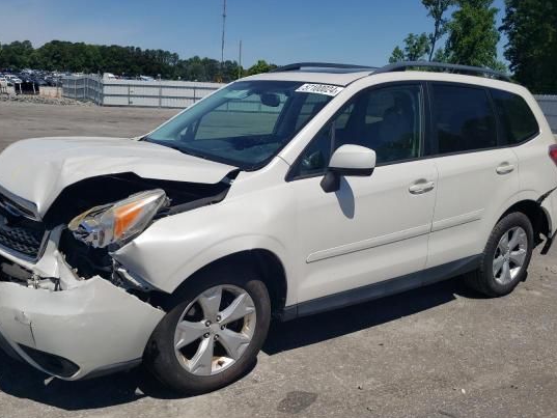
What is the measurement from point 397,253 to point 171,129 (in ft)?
6.44

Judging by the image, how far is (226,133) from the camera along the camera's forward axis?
430cm

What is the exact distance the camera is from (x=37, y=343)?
2.72m

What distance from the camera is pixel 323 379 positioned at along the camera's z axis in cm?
350

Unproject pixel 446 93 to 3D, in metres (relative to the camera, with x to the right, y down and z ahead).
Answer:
(1.26, -0.87, 4.42)

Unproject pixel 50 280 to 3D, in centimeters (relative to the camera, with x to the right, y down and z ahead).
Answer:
(-113, 35, 284)

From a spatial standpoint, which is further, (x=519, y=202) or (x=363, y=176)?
(x=519, y=202)

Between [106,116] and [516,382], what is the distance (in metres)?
24.3

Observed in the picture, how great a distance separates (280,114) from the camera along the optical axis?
4.03m

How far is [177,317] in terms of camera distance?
2.97 meters

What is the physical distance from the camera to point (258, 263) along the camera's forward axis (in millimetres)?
3366

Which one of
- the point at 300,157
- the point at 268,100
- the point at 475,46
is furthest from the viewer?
the point at 475,46

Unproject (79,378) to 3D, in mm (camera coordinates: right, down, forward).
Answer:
(-974, 827, 2801)

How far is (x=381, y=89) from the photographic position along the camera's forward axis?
4.00 metres

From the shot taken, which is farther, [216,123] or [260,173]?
[216,123]

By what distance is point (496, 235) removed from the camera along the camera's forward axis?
477 cm

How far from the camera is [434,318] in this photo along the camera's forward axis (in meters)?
4.56

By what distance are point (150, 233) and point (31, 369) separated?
128 centimetres

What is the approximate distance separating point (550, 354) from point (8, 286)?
3493 mm

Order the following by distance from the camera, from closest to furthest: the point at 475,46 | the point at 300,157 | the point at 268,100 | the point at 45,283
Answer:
1. the point at 45,283
2. the point at 300,157
3. the point at 268,100
4. the point at 475,46

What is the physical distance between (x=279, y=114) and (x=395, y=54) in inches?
1902

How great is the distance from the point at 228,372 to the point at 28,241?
4.32 feet
